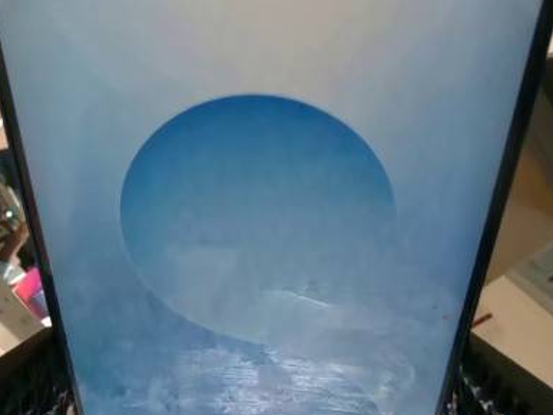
Tell me whether the phone is above or below the gripper axis in the wrist view, and how far. [cm] Tell me briefly.
Answer: 5.6 centimetres up in the wrist view.
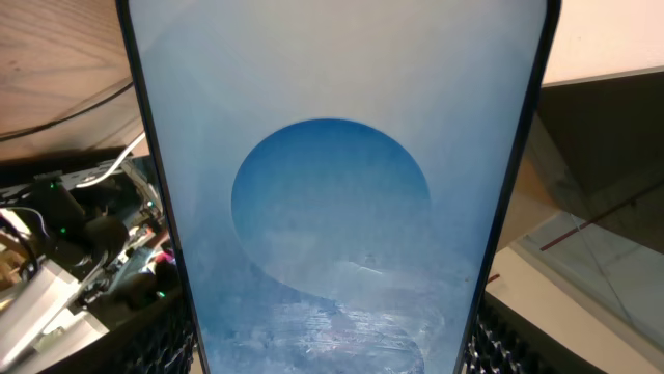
Tell me whether the phone is above or below the gripper axis in the wrist view, and how far. [cm] Tell me briefly.
Answer: 5.6 centimetres up in the wrist view.
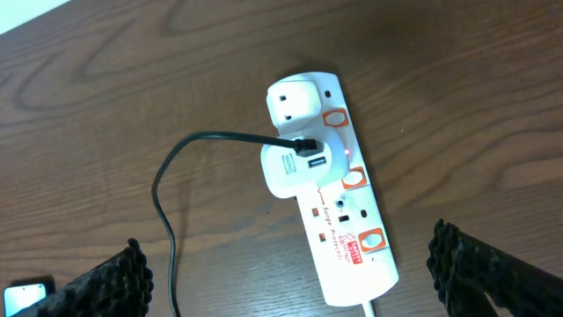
Tell me whether the phone is above or below the gripper axis in the wrist view, and how far. [cm] Tell me briefly.
Answer: 23.2 centimetres down in the wrist view.
